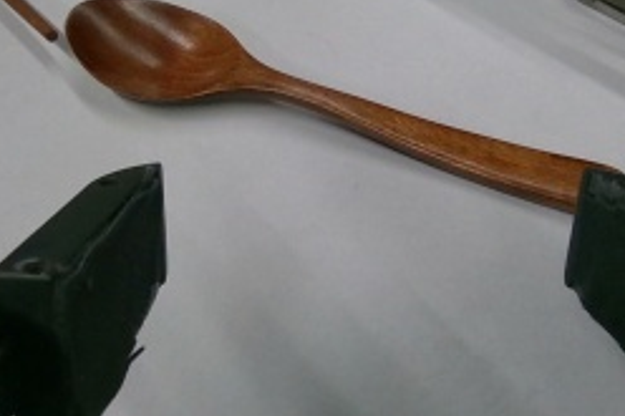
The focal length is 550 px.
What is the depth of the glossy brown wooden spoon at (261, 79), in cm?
17.1
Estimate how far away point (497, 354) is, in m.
0.125
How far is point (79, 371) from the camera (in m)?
0.063
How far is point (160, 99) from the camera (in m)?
0.177
